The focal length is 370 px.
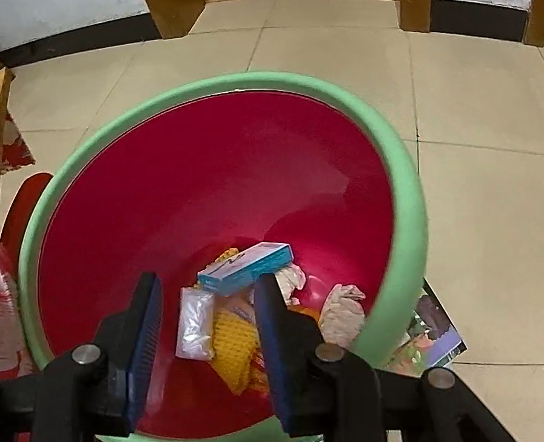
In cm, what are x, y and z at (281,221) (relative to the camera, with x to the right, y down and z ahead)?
(0.9, 0.1, 37.1)

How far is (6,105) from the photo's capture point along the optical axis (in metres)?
0.296

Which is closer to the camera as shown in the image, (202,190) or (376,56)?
(202,190)

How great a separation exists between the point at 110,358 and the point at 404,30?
1.252m

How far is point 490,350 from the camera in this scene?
577 millimetres

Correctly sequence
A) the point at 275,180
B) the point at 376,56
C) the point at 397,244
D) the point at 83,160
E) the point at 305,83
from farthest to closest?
the point at 376,56, the point at 275,180, the point at 83,160, the point at 305,83, the point at 397,244

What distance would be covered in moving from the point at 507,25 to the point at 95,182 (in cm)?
125.1

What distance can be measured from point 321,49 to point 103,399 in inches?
45.45

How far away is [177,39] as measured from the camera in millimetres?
1243

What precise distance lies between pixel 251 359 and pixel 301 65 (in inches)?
35.91

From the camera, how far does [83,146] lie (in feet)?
0.805

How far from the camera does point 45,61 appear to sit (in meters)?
1.429

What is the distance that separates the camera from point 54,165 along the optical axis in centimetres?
103.6

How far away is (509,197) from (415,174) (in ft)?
2.381

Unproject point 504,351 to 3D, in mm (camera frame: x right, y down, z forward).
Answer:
(442, 247, 567)

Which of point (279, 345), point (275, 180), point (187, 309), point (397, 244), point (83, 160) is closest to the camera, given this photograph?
point (279, 345)

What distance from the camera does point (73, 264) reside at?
24.8cm

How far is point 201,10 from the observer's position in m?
1.305

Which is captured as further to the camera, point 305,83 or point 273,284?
point 305,83

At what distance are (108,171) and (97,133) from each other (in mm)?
31

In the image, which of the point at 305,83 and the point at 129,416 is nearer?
the point at 129,416

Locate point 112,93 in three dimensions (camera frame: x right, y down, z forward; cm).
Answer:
(-54.6, -44.4, 115.5)

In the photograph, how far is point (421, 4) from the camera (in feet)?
3.073
